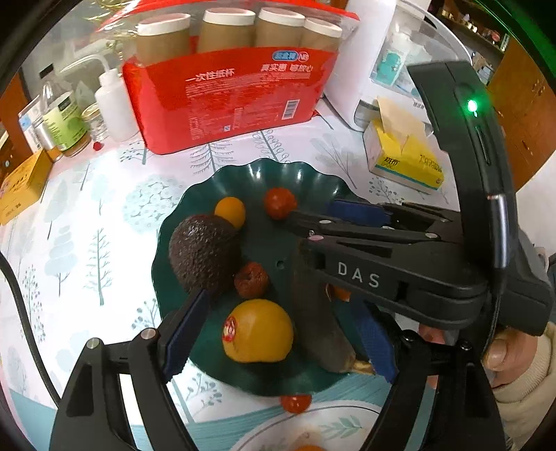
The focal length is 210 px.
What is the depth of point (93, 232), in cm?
19.2
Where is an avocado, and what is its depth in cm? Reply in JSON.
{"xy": [205, 249], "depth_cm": 15.0}
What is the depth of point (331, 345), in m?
0.148
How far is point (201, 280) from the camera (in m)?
0.149
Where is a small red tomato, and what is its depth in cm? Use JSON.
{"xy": [280, 202], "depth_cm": 21.2}
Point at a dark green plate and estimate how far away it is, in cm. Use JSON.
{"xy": [267, 245], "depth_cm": 21.3}
